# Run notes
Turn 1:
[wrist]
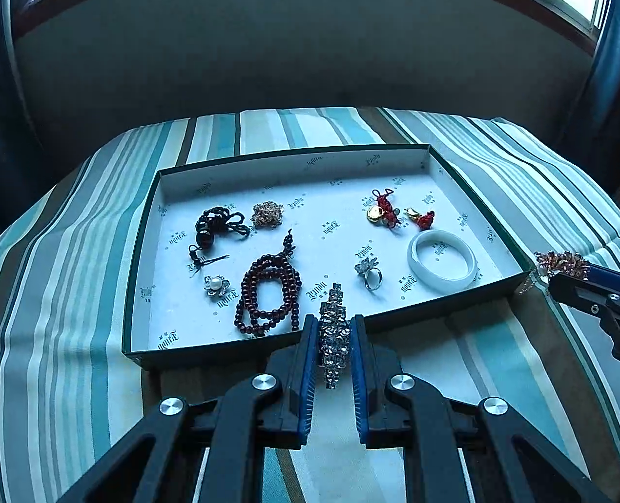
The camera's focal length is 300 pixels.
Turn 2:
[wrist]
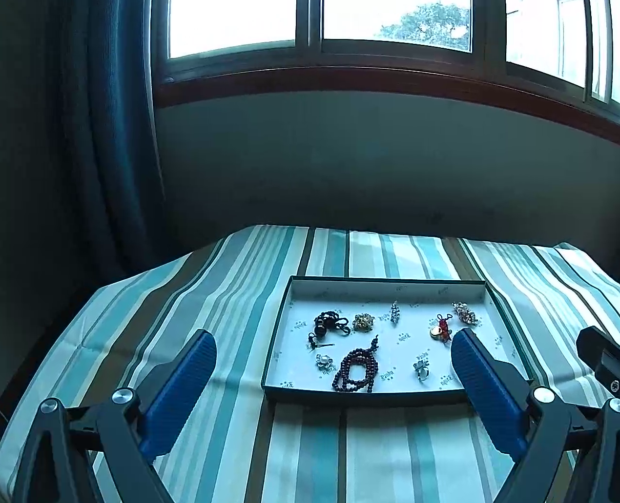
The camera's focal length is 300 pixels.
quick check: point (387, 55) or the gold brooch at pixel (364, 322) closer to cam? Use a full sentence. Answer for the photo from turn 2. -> Between point (387, 55) and the gold brooch at pixel (364, 322), the lens is nearest to the gold brooch at pixel (364, 322).
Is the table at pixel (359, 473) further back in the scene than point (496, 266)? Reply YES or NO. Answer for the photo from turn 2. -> NO.
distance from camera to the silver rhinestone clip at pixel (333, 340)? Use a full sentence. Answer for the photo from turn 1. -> The depth of the silver rhinestone clip at pixel (333, 340) is 11.8 centimeters.
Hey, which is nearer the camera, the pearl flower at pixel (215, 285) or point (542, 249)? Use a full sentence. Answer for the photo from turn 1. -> In the comparison between the pearl flower at pixel (215, 285) and point (542, 249), the closer to the camera is the pearl flower at pixel (215, 285).
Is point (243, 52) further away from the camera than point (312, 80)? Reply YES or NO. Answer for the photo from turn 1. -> NO.
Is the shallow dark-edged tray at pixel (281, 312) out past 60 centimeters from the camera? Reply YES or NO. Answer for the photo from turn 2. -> NO.
